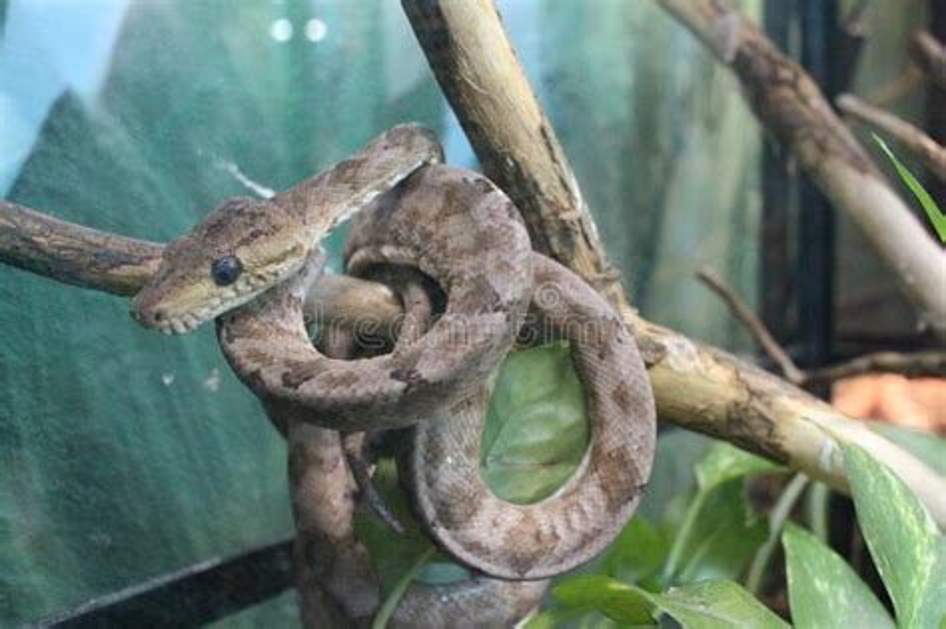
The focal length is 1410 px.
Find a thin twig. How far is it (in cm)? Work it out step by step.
Pixel: (753, 324)
Edge pixels: (703, 268), (801, 382)
Apparent size = sqrt((801 - 703)^2 + (382 - 268)^2) = 150 px
Real size: about 6.0 cm
Distance from the camera = focal length * real size / apparent size = 1410 * 6.0 / 150 = 56.4 cm
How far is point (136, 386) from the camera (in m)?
0.42
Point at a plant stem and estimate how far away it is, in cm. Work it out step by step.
Pixel: (775, 530)
Edge pixels: (749, 590), (801, 474)
Apparent size = sqrt((801 - 749)^2 + (590 - 474)^2) = 127 px
Real size: about 4.5 cm
Distance from the camera = focal length * real size / apparent size = 1410 * 4.5 / 127 = 50.0 cm
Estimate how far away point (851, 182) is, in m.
0.54
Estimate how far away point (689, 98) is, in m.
0.64
